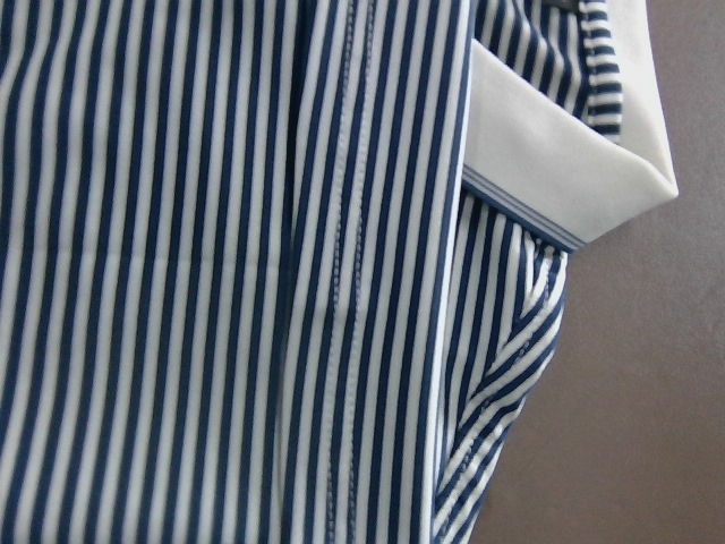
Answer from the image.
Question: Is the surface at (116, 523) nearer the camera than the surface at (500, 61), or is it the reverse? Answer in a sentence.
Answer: The surface at (116, 523) is closer.

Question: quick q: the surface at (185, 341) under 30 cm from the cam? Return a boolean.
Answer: true

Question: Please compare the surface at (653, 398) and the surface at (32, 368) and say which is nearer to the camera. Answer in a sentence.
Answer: Pretty sure it's the surface at (32, 368).

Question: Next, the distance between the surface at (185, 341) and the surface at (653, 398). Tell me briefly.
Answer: Close to 16.0 cm.

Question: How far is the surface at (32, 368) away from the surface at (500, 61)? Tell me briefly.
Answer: roughly 16.5 cm

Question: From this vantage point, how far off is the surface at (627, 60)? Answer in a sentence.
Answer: That's 17.7 cm.

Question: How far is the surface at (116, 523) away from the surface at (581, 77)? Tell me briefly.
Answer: About 19.4 cm.

